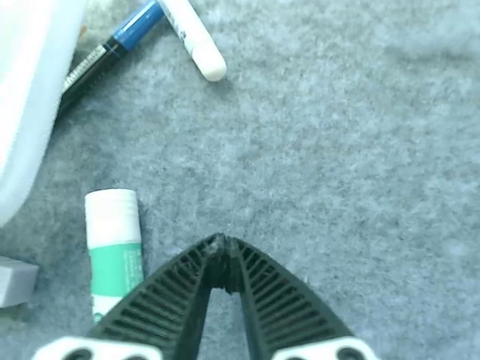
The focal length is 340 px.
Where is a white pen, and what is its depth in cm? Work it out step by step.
Location: (191, 34)
Opposite edges: (183, 43), (206, 29)
Size in pixels = √((206 − 183)² + (43 − 29)²) = 27 px
True size ≈ 1.1 cm
Distance = focal length × true size ÷ size in pixels = 340 × 1.1 ÷ 27 = 13.9 cm
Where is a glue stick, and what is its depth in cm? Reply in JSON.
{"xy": [113, 243], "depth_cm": 13.0}
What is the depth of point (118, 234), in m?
0.131
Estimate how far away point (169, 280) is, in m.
0.099
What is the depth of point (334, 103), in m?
0.145
